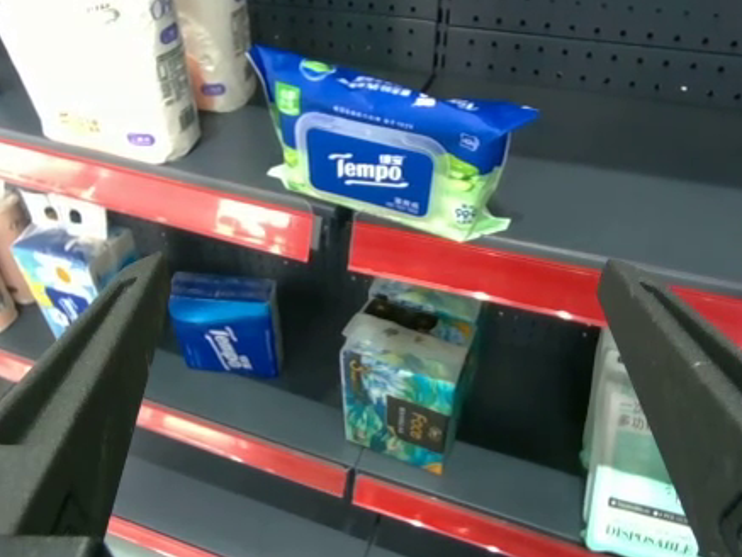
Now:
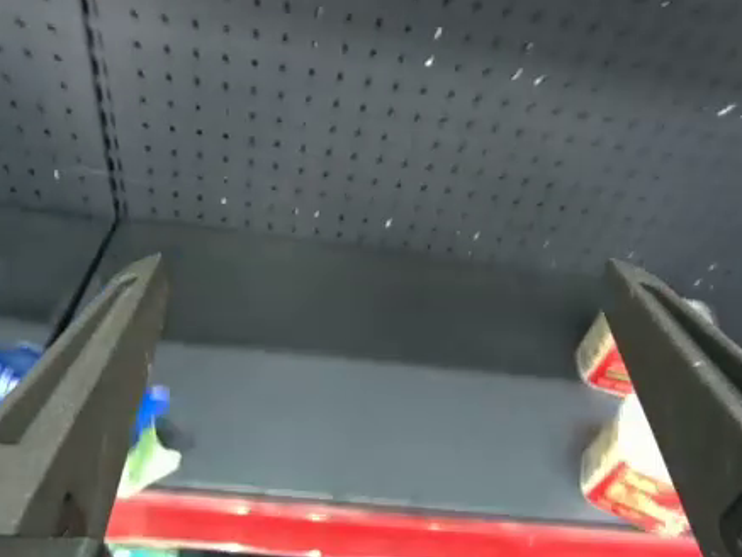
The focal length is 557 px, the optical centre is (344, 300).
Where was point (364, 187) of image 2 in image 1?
[693, 28]
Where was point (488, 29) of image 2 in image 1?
out of view
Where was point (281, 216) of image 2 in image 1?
[594, 66]
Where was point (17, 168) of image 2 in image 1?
[358, 23]
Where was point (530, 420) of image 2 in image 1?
out of view
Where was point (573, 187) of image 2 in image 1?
out of view
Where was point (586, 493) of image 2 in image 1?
out of view
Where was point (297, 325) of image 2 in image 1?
[614, 152]
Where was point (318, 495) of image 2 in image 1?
[653, 265]
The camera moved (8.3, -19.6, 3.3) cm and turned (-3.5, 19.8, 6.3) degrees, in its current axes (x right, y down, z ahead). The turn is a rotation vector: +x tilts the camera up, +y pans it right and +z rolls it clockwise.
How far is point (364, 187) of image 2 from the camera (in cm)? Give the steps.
Same point in image 1: (693, 28)
Lens distortion: small
Corrected for the turn = (693, 28) rotated by (3.5, -19.8, -6.3) degrees = (443, -1)
Shift in y = -1 - 187 = -188 px
Pixels from centre = -1 - 300 = -301 px
Depth = (focal length * move down - pixels from centre * move ahead) / shift = (557 * (-19.6) - (-301) * 3.3) / (-188) = (-10917.2 - (-993.3)) / (-188) = -9923.9 / (-188) = 52.8 cm
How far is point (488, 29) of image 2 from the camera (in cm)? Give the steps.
Same point in image 1: out of view, so can't triangulate
Depth ≈ 43.0 cm
